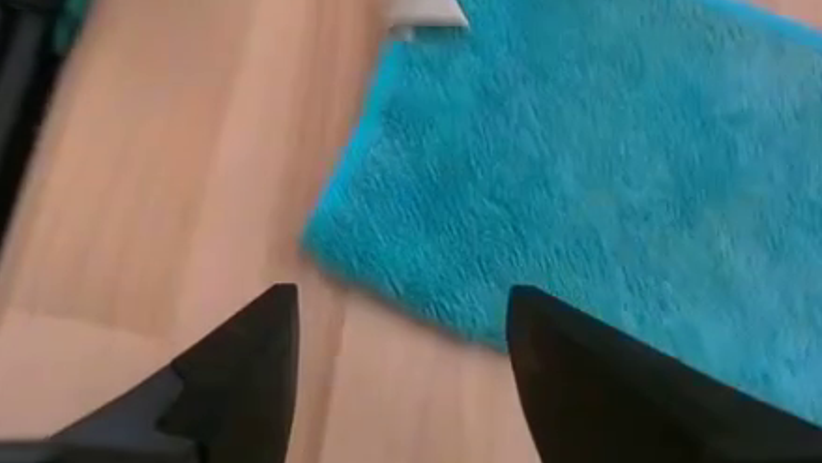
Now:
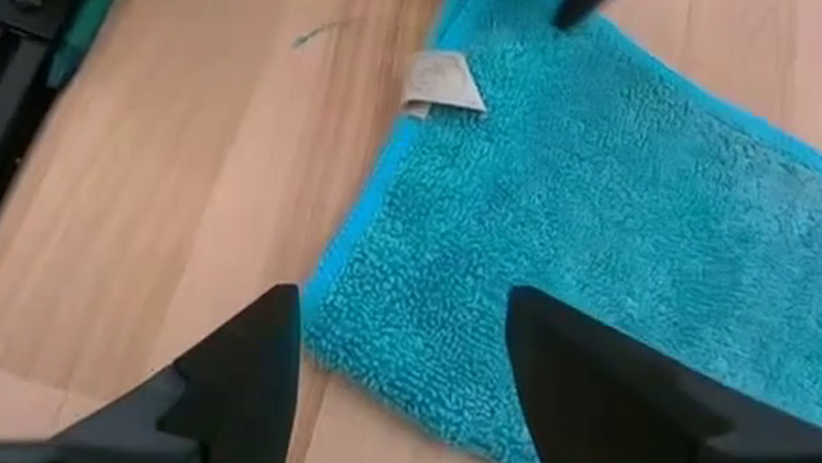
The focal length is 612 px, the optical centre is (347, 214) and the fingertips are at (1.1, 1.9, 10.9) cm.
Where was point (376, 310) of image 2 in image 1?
[384, 223]
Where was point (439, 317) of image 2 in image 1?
[445, 223]
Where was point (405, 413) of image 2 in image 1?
[422, 314]
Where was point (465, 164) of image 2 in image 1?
[454, 78]
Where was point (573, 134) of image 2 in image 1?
[558, 38]
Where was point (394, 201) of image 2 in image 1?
[390, 121]
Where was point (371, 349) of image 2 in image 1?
[384, 258]
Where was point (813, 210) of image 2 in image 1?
[805, 85]
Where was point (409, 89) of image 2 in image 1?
[392, 14]
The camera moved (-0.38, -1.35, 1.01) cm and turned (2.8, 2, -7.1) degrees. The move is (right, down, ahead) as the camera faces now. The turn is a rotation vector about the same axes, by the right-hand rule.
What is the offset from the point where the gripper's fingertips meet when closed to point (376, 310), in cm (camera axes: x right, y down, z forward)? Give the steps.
Match in image 1: (384, 223)
Lens distortion: small
Without the rotation = (384, 223) rotated by (-2.8, -2, 7.1) degrees = (359, 256)
Disparity in y = 256 - 310 = -54 px
Pixels from centre = 256 - 214 = 42 px
Depth = (focal length × move down - pixels from centre × move ahead) / disparity = (612 × (-1.35) - 42 × 1.01) / (-54) = (-826.2 - 42.42) / (-54) = -868.62 / (-54) = 16.1 cm
Right of the camera = (x - centre x) × depth / focal length = (376 - 347) × 16.1 / 612 = 0.8 cm
Down from the camera = (y - centre y) × depth / focal length = (310 - 214) × 16.1 / 612 = 2.5 cm
Offset = (right, down, depth) - fingertips = (0.8, 2.5, 16.1) - (1.1, 1.9, 10.9) = (-0.3, 0.6, 5.2) cm
Between the fingers? no
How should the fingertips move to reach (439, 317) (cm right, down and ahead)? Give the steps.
Match in image 1: (445, 223)
Lens distortion: small
Without the rotation = (445, 223) rotated by (-2.8, -2, 7.1) degrees = (420, 263)
Disparity in y = 263 - 317 = -54 px
Pixels from centre = 263 - 214 = 49 px
Depth = (focal length × move down - pixels from centre × move ahead) / disparity = (612 × (-1.35) - 49 × 1.01) / (-54) = (-826.2 - 49.49) / (-54) = -875.69 / (-54) = 16.2 cm
Right of the camera = (x - centre x) × depth / focal length = (439 - 347) × 16.2 / 612 = 2.4 cm
Down from the camera = (y - centre y) × depth / focal length = (317 - 214) × 16.2 / 612 = 2.7 cm
Offset = (right, down, depth) - fingertips = (2.4, 2.7, 16.2) - (1.1, 1.9, 10.9) = (1.3, 0.8, 5.3) cm
Between the fingers? no
